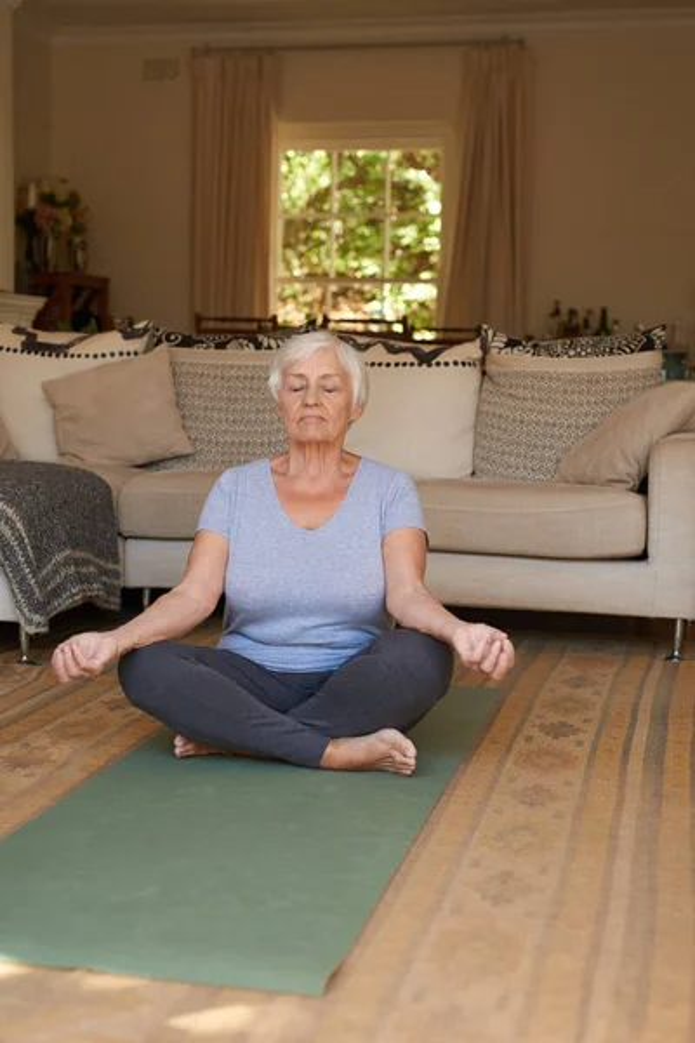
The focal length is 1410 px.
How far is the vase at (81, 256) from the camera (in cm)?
918.8
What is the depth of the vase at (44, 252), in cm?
893.8
